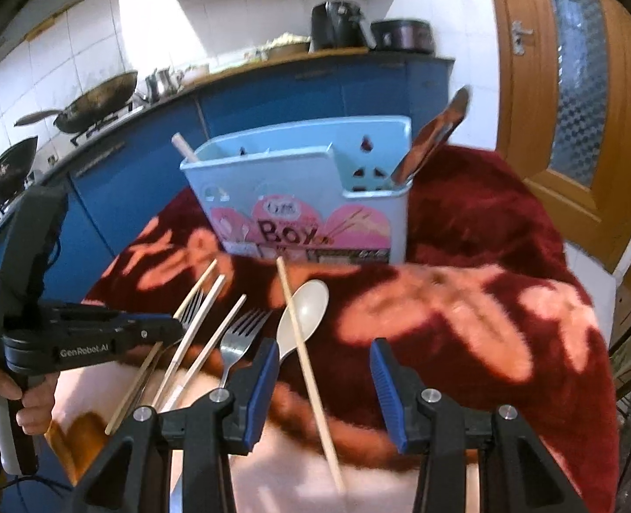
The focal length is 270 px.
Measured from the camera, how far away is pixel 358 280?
0.682 ft

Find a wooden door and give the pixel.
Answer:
(584, 82)

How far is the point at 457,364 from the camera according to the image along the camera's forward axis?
138mm

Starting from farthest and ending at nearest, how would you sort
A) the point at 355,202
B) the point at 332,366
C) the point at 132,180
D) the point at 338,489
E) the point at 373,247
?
1. the point at 132,180
2. the point at 373,247
3. the point at 355,202
4. the point at 332,366
5. the point at 338,489

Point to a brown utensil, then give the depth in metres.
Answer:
(431, 134), 0.127 metres

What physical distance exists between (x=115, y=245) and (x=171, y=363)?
0.612 m

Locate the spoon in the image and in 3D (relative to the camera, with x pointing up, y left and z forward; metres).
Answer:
(304,314), at (-0.040, 0.008, 0.181)

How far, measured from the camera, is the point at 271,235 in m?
0.228

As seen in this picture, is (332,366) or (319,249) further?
(319,249)

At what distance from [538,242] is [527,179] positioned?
1240 mm

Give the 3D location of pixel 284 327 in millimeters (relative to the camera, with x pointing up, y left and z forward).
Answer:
(-48, 21, 175)

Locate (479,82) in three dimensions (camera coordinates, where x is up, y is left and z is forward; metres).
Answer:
(0.895, -0.802, 0.944)

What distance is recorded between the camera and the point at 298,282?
0.219m

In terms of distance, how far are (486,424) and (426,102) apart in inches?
53.51

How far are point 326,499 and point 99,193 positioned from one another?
0.744m

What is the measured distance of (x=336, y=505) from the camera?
9.1cm

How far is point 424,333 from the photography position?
0.530 ft

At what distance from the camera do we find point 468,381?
12.8cm

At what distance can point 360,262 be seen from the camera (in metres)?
0.227

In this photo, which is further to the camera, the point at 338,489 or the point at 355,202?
the point at 355,202
